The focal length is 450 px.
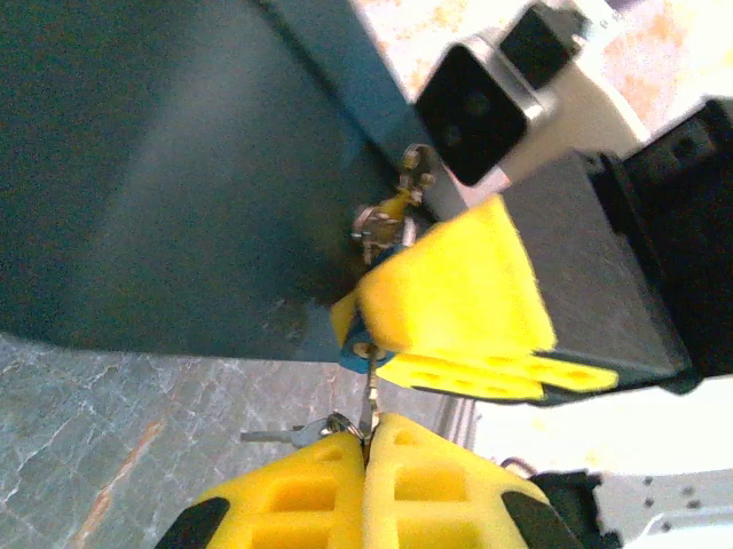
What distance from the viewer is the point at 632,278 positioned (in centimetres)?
10.7

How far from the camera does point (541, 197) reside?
105 mm

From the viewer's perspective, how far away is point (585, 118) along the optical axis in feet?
0.499

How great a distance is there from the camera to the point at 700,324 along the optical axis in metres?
0.109

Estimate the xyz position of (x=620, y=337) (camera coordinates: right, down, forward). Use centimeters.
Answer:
(5.7, 1.4, 9.8)

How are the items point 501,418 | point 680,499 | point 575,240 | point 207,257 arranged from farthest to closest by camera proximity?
point 501,418 → point 680,499 → point 575,240 → point 207,257

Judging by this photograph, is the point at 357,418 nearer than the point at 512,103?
No

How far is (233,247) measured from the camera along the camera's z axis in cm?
8.7

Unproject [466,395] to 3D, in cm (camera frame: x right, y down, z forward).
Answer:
(3.2, 3.6, 13.5)

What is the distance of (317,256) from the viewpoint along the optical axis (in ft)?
0.369

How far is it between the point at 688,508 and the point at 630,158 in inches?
13.79

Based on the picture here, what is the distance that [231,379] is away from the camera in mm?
240

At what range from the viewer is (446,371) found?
0.367 ft

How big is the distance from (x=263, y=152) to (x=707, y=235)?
0.350 feet

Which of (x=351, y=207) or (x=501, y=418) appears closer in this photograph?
(x=351, y=207)

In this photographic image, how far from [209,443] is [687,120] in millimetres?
221
